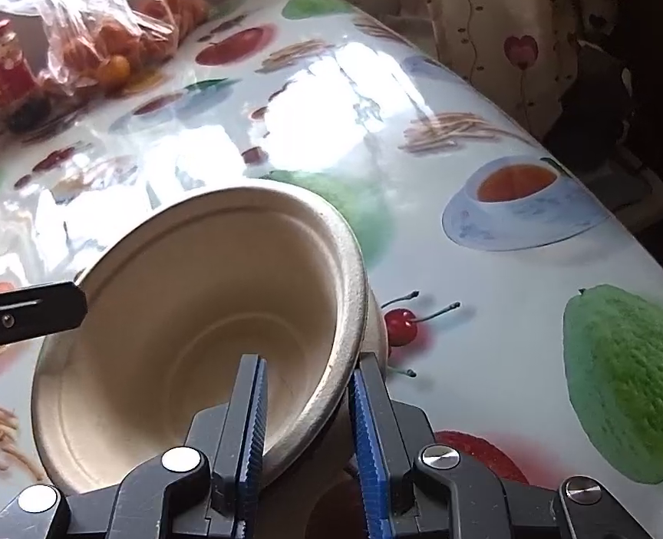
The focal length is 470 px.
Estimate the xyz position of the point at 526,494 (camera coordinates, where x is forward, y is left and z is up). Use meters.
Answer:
(0.075, -0.037, -0.042)

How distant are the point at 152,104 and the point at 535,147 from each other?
348 millimetres

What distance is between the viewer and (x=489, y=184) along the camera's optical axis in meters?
0.246

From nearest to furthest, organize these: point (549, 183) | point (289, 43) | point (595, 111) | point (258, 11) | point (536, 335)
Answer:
1. point (536, 335)
2. point (549, 183)
3. point (289, 43)
4. point (258, 11)
5. point (595, 111)

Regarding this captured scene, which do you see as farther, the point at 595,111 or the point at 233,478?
the point at 595,111

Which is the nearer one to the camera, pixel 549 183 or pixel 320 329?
pixel 320 329

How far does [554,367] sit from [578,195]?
109 mm

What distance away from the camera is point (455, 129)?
0.284 meters

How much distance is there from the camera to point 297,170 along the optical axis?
29.6 centimetres

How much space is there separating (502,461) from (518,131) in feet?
0.692

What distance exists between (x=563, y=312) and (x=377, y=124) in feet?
0.591

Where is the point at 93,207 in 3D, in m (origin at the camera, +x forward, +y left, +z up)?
(0.318, 0.177, 0.045)

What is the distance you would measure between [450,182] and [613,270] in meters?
0.103

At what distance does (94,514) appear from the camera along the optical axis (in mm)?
67

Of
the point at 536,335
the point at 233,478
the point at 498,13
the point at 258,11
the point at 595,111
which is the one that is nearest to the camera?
the point at 233,478

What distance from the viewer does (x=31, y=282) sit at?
27.8cm

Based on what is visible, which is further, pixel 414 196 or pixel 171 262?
pixel 414 196

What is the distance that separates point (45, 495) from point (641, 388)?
0.653ft

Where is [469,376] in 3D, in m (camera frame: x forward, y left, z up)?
(0.181, -0.056, -0.043)

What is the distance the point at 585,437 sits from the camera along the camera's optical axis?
0.152m

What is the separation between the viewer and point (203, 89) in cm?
41.4

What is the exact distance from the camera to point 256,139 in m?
0.332

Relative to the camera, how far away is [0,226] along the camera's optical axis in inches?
13.16
